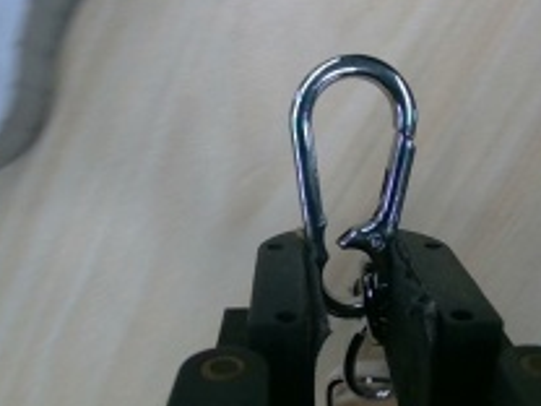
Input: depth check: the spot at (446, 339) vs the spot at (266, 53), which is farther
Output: The spot at (266, 53).
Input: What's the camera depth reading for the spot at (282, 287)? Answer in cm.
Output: About 8 centimetres.
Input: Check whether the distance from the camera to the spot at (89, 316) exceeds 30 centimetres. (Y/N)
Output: N.
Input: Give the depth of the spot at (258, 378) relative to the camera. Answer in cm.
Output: About 7 centimetres.
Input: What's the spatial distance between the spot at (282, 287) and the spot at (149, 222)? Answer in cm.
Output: About 8 centimetres.
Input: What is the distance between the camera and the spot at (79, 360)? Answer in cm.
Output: About 16 centimetres.
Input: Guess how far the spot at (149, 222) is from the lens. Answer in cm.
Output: About 15 centimetres.
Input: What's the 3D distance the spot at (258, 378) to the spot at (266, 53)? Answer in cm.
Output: About 10 centimetres.
